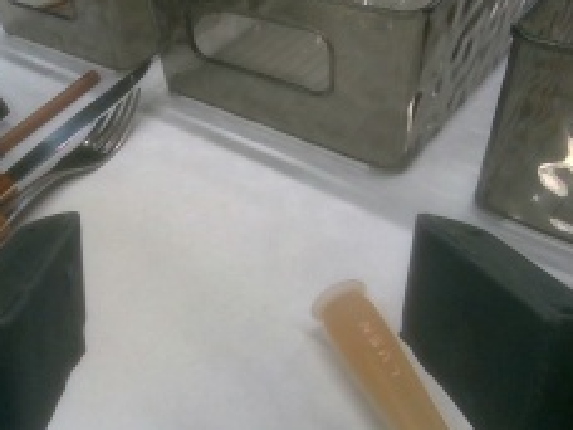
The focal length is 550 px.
Of the point at x=257, y=328 and the short tan stick at x=398, y=396, nearest the camera position is the short tan stick at x=398, y=396.
From the viewpoint of this photo, the point at x=476, y=315 is 9.1 centimetres away.
From where the picture was taken, the point at x=529, y=418 is about 8.1 centimetres away.
Going straight from the point at x=526, y=152 to the short tan stick at x=398, y=396 covers 9.8 centimetres.
From where the picture was taken, the point at x=526, y=152 is about 20.8 centimetres away.
The point at x=325, y=13 lies at roughly 21.9 centimetres from the camera.
The point at x=498, y=403 appears at a camera distance of 8.7 centimetres.
The scene depth at the point at x=224, y=11 is 24.9 centimetres.
